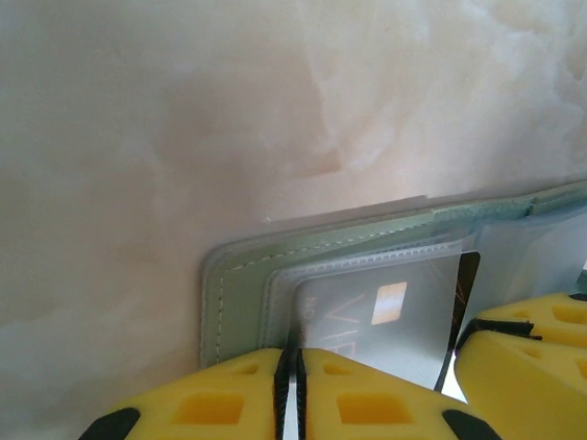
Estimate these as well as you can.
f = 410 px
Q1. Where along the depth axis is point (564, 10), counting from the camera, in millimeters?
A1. I'd estimate 100 millimeters.

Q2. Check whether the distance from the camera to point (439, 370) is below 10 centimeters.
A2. Nope

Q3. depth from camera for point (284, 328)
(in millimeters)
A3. About 88 millimeters.

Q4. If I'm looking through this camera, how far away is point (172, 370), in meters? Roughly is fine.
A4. It's 0.08 meters away.

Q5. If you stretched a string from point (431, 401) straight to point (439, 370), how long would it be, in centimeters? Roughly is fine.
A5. Roughly 6 centimeters in a straight line.

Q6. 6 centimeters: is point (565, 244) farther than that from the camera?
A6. Yep

